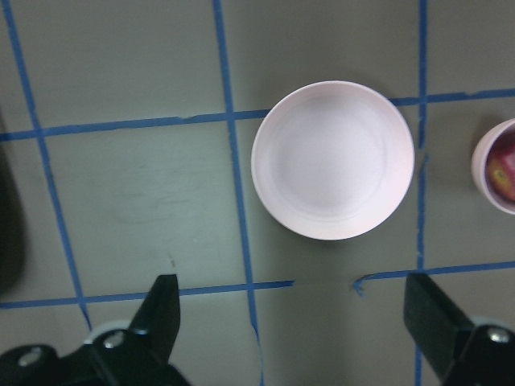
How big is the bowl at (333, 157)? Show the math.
True span ≈ 19.9 cm
Edges: (251, 160), (414, 160)
Span in the image = 414 - 251 = 163 px
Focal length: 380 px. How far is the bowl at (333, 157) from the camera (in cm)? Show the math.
Depth = focal length · true span / span in the image = 380 · 19.9 / 163 = 46.4 cm
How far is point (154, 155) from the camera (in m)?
0.478
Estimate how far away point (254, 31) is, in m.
0.443
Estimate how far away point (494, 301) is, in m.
0.546
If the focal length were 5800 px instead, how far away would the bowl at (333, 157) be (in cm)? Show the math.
Depth = focal length · true span / span in the image = 5800 · 19.9 / 163 = 708.1 cm
